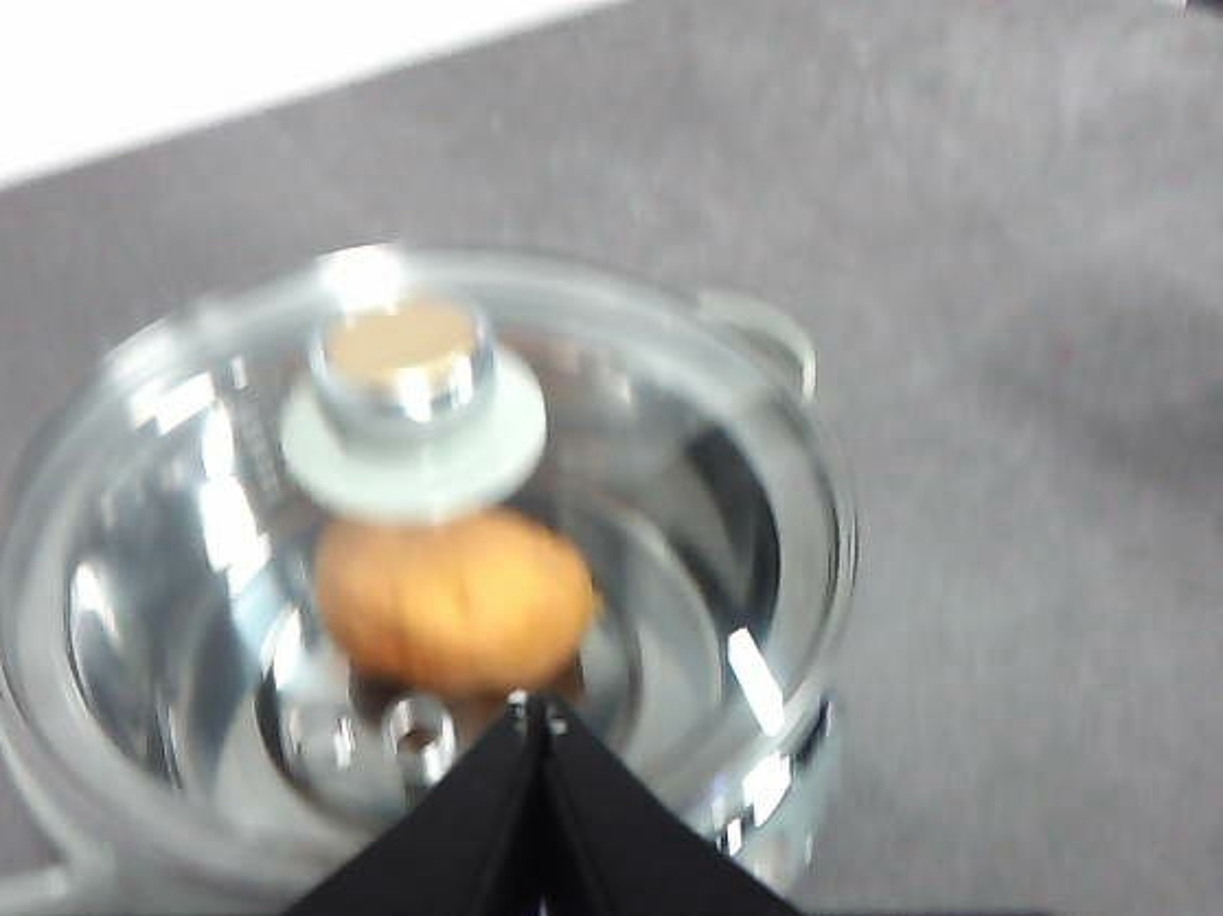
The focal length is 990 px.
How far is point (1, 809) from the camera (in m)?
0.38
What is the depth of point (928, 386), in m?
0.50
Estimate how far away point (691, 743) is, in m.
0.23
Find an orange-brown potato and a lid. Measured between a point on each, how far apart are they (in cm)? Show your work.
Orange-brown potato: at (456, 599), depth ≈ 29.8 cm
Lid: at (695, 470), depth ≈ 34.4 cm
Gap in the image plane ≈ 8.9 cm
Depth gap = 34.4 - 29.8 = 4.6 cm
Distance = sqrt(gap in the image plane^2 + depth gap^2) = sqrt(8.9^2 + 4.6^2) = 10.0 cm
